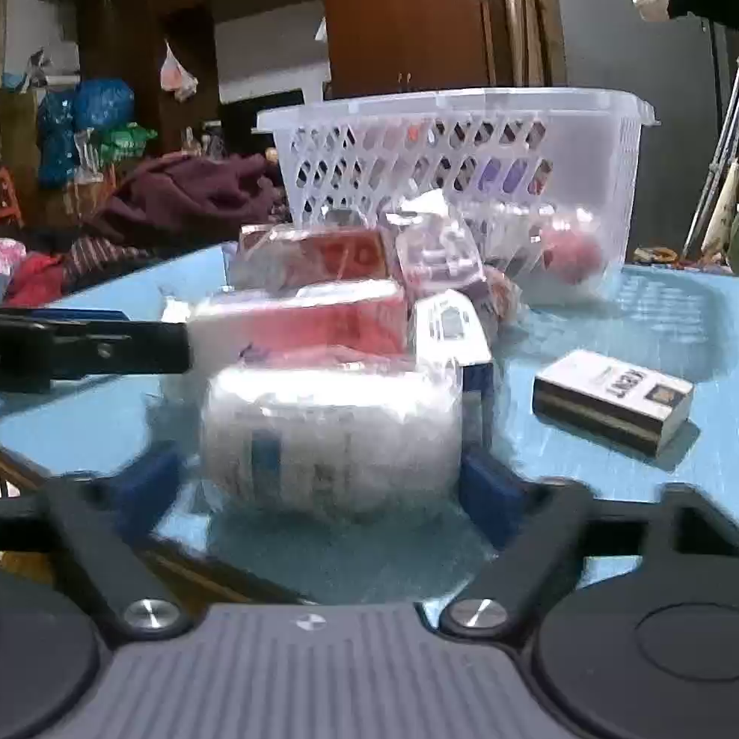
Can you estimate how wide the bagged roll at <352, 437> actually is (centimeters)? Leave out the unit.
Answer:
3.6
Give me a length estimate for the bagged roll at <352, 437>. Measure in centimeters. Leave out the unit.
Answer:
6.1
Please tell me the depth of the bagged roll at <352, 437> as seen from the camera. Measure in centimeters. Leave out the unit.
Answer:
12.3
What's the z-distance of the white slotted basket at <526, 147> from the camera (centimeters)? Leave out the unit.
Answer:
29.0
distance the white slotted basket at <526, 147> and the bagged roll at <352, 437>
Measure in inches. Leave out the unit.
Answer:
9.2
